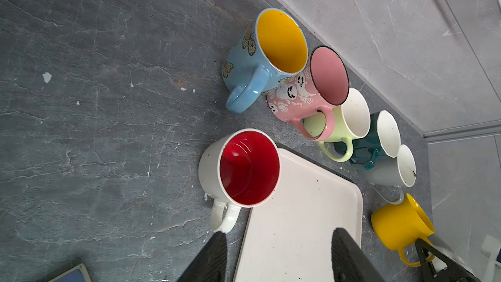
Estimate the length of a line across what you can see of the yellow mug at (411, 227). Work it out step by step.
True size ≈ 10.7 cm
Endpoints: (386, 246), (427, 217)
Size in the image = sqrt((427 - 386)^2 + (246 - 217)^2) = 50 px
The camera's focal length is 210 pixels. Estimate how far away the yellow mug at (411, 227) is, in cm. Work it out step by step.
Distance = focal length * true size / size in the image = 210 * 10.7 / 50 = 44.9 cm
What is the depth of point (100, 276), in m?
0.206
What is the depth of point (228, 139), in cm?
22.9
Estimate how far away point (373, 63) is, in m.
0.591
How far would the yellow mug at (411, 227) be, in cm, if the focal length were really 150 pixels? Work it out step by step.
Distance = focal length * true size / size in the image = 150 * 10.7 / 50 = 32.1 cm
